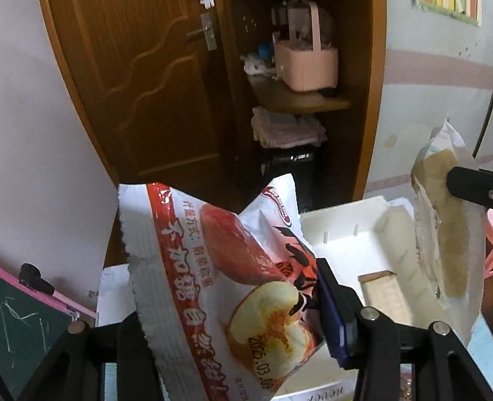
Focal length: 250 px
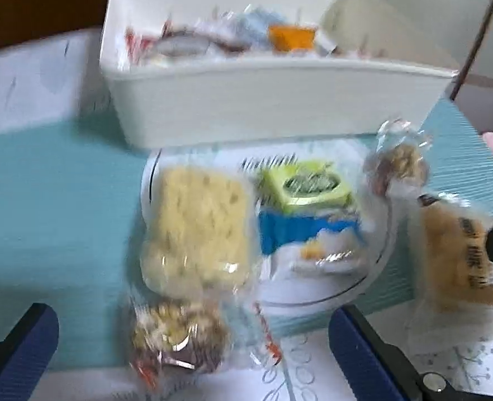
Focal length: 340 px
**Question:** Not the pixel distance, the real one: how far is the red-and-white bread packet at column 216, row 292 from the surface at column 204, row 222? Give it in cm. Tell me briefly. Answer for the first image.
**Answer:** About 2.1 centimetres apart.

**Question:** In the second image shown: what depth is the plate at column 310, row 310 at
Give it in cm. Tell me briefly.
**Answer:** Roughly 20.4 centimetres.

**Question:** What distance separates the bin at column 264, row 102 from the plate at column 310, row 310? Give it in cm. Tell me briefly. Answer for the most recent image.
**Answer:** Approximately 14.7 centimetres.

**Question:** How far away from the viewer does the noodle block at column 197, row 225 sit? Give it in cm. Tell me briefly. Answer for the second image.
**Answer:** 18.6 centimetres, roughly.

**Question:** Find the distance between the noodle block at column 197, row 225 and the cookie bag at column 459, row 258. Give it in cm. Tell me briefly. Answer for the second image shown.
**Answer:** Close to 17.1 centimetres.

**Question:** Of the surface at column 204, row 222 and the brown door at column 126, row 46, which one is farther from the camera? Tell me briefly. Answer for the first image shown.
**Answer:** The brown door at column 126, row 46 is further away.

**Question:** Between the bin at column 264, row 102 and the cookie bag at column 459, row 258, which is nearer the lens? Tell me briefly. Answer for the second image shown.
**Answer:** The cookie bag, by the look of it.

